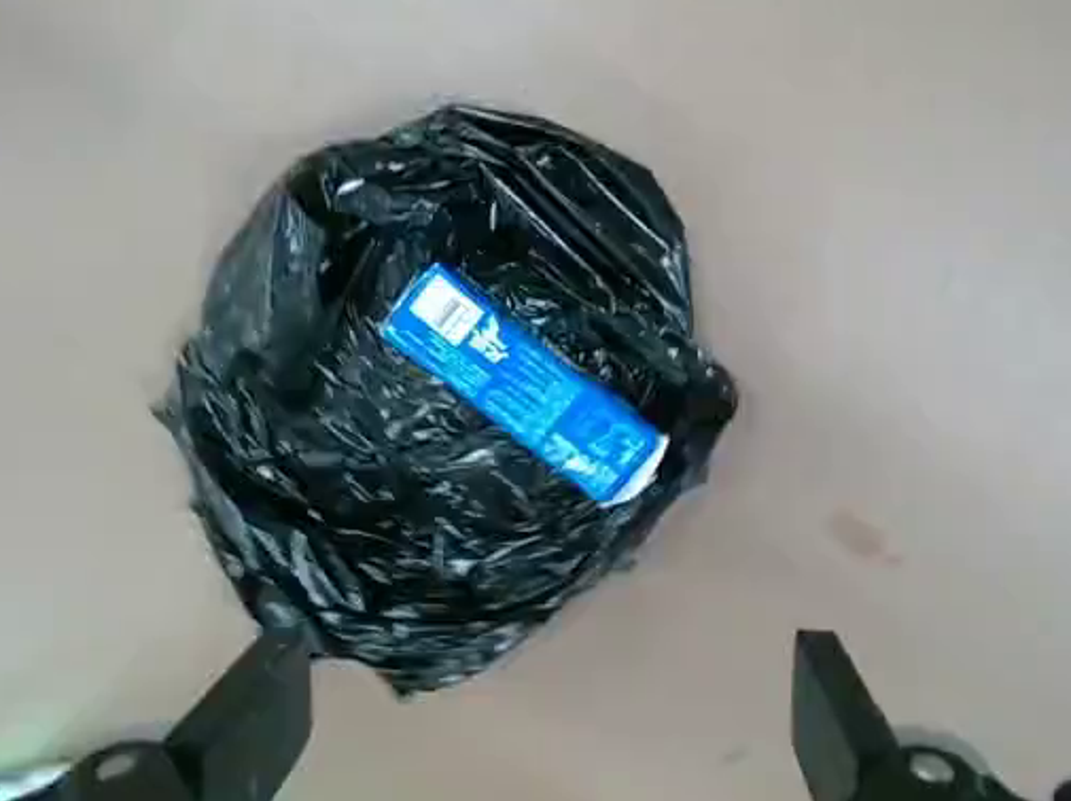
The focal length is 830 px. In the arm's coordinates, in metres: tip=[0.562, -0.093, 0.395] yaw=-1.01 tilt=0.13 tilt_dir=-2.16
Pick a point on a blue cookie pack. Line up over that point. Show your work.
Blue cookie pack: pixel (529, 384)
Going straight down, the gripper lands at: (563, 308)
Error right in the image ≈ -0.021 m
Error up in the image ≈ -0.037 m
Image right, in the arm's axes = (cos(yaw), sin(yaw)) = (cos(-1.01), sin(-1.01)) = (0.532, -0.847)
Image up, in the arm's axes = (-sin(yaw), cos(yaw)) = (0.847, 0.532)
Move = error right * image right + error up * image up = -0.021 * (0.532, -0.847) + (-0.037) * (0.847, 0.532) = (-0.043, -0.002) m
Target = tip + move = (0.562, -0.093) + (-0.043, -0.002) = (0.519, -0.095) m
Length of the move = sqrt((-0.043)^2 + (-0.002)^2) = 0.043 m
Already lined up (within 0.02 m)? 0.043 >= 0.02, so no
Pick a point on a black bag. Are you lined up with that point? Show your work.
Black bag: pixel (342, 469)
Going straight down, the gripper lands at: (563, 308)
Error right in the image ≈ -0.154 m
Error up in the image ≈ -0.111 m
Image right, in the arm's axes = (cos(yaw), sin(yaw)) = (cos(-1.01), sin(-1.01)) = (0.532, -0.847)
Image up, in the arm's axes = (-sin(yaw), cos(yaw)) = (0.847, 0.532)
Move = error right * image right + error up * image up = -0.154 * (0.532, -0.847) + (-0.111) * (0.847, 0.532) = (-0.176, 0.071) m
Target = tip + move = (0.562, -0.093) + (-0.176, 0.071) = (0.386, -0.022) m
Length of the move = sqrt((-0.176)^2 + 0.071^2) = 0.190 m
Lined up (within 0.02 m)? 0.190 >= 0.02, so no
